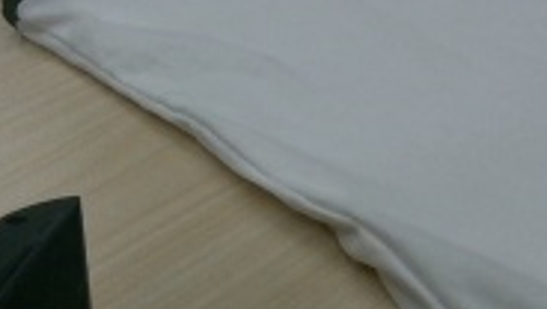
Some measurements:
From the lens, point (346, 63) is about 21.1 cm away.
Depth comparison of point (286, 19) and point (405, 200): the farther is point (286, 19).
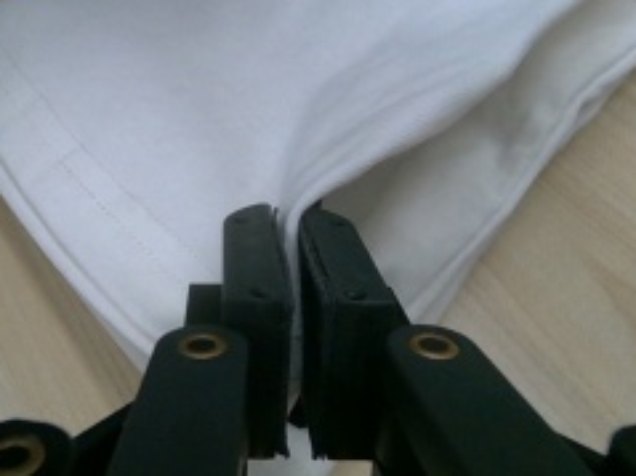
From the lens, point (528, 464) is about 5.7 cm away.
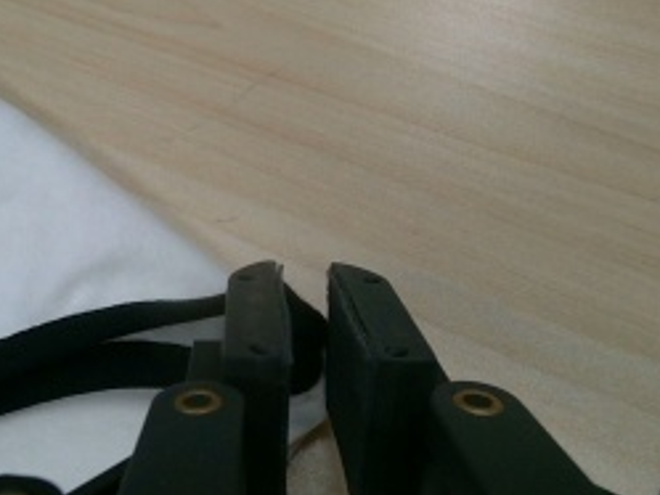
From the lens, point (99, 348) is about 9.8 cm away.
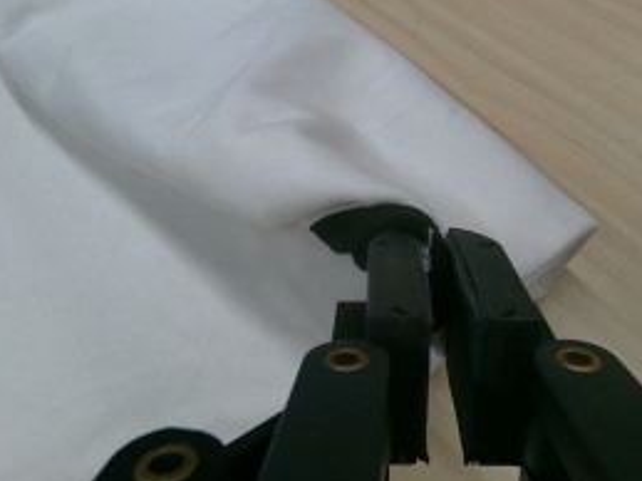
From the lens, point (311, 298) is about 16.5 cm away.
